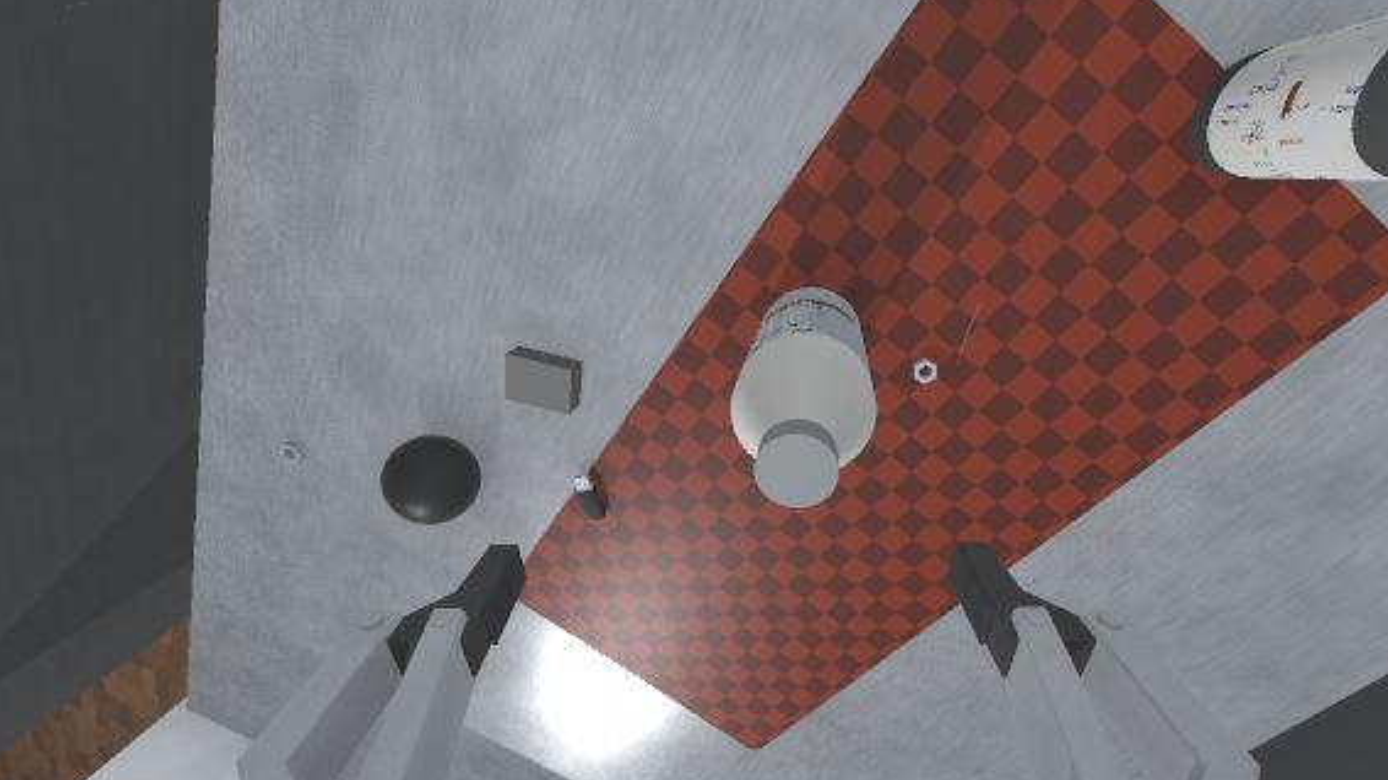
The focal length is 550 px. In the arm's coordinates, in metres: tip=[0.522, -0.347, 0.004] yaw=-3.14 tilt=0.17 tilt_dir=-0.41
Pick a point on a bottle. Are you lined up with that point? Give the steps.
Bottle: pixel (805, 396)
Where the gripper would land: (760, 451)
Gap right in the image ≈ 0.014 m
Gap up in the image ≈ 0.011 m
Image right, in the arm's axes = (cos(yaw), sin(yaw)) = (cos(-3.14), sin(-3.14)) = (-1.000, -0.002)
Image up, in the arm's axes = (-sin(yaw), cos(yaw)) = (0.002, -1.000)
Move = gap right × image right + gap up × image up = 0.014 × (-1.000, -0.002) + 0.011 × (0.002, -1.000) = (-0.014, -0.011) m
New position = tip + move = (0.522, -0.347) + (-0.014, -0.011) = (0.508, -0.358) m
Length of the move = √((-0.014)² + (-0.011)²) = 0.018 m
Lined up (within 0.02 m)? 0.018 < 0.02, so yes
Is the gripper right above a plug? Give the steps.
Plug: pixel (589, 496)
Where the gripper would land: (760, 451)
Gap right in the image ≈ -0.145 m
Gap up in the image ≈ -0.133 m
Image right, in the arm's axes = (cos(yaw), sin(yaw)) = (cos(-3.14), sin(-3.14)) = (-1.000, -0.002)
Image up, in the arm's axes = (-sin(yaw), cos(yaw)) = (0.002, -1.000)
Move = gap right × image right + gap up × image up = -0.145 × (-1.000, -0.002) + (-0.133) × (0.002, -1.000) = (0.145, 0.133) m
New position = tip + move = (0.522, -0.347) + (0.145, 0.133) = (0.667, -0.214) m
Length of the move = √(0.145² + 0.133²) = 0.197 m
Lined up (within 0.02 m)? 0.197 ≥ 0.02, so no
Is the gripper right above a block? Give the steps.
Block: pixel (543, 378)
Where the gripper would land: (760, 451)
Gap right in the image ≈ -0.164 m
Gap up in the image ≈ -0.037 m, after correcting for the viewing angle (in raw pixels, the point is above the landing spot)
Image right, in the arm's axes = (cos(yaw), sin(yaw)) = (cos(-3.14), sin(-3.14)) = (-1.000, -0.002)
Image up, in the arm's axes = (-sin(yaw), cos(yaw)) = (0.002, -1.000)
Move = gap right × image right + gap up × image up = -0.164 × (-1.000, -0.002) + (-0.037) × (0.002, -1.000) = (0.164, 0.037) m
New position = tip + move = (0.522, -0.347) + (0.164, 0.037) = (0.686, -0.310) m
Length of the move = √(0.164² + 0.037²) = 0.168 m
Lined up (within 0.02 m)? 0.168 ≥ 0.02, so no
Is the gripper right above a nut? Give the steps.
Nut: pixel (928, 376)
Where the gripper would land: (760, 451)
Gap right in the image ≈ 0.087 m
Gap up in the image ≈ -0.028 m, after correcting for the viewing angle (in raw pixels, the point is above the landing spot)
Image right, in the arm's axes = (cos(yaw), sin(yaw)) = (cos(-3.14), sin(-3.14)) = (-1.000, -0.002)
Image up, in the arm's axes = (-sin(yaw), cos(yaw)) = (0.002, -1.000)
Move = gap right × image right + gap up × image up = 0.087 × (-1.000, -0.002) + (-0.028) × (0.002, -1.000) = (-0.087, 0.028) m
New position = tip + move = (0.522, -0.347) + (-0.087, 0.028) = (0.435, -0.319) m
Length of the move = √((-0.087)² + 0.028²) = 0.091 m
Lined up (within 0.02 m)? 0.091 ≥ 0.02, so no
